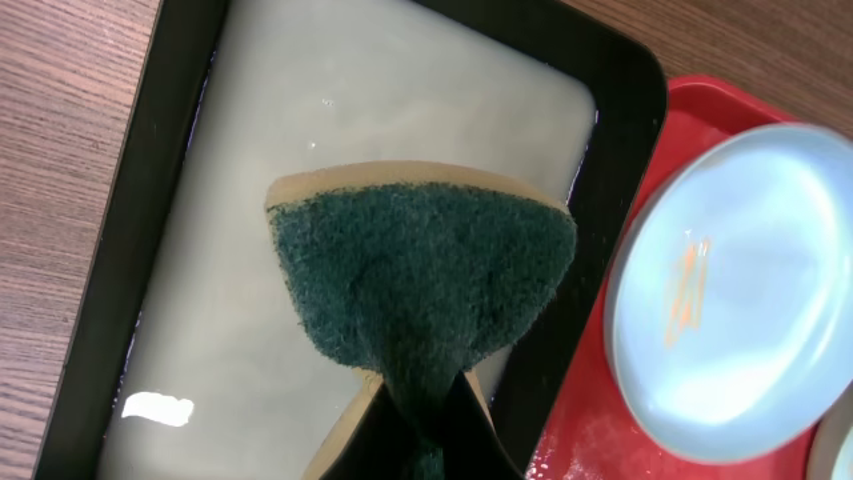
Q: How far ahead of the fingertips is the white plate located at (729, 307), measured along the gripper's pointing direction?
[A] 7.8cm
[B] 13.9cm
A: B
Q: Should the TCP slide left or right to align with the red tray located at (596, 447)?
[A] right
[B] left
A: A
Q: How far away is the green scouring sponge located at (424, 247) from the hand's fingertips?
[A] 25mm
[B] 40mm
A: B
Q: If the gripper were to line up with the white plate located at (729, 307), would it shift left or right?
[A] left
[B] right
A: B
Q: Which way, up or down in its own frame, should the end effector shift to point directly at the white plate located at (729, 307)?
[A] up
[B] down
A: B
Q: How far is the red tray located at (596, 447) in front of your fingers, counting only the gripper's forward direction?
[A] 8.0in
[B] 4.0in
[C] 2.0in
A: B
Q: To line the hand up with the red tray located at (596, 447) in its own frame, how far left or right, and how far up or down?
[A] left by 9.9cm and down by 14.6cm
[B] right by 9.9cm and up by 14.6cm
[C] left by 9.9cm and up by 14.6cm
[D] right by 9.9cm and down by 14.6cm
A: D
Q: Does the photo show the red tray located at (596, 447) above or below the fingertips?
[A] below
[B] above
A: A
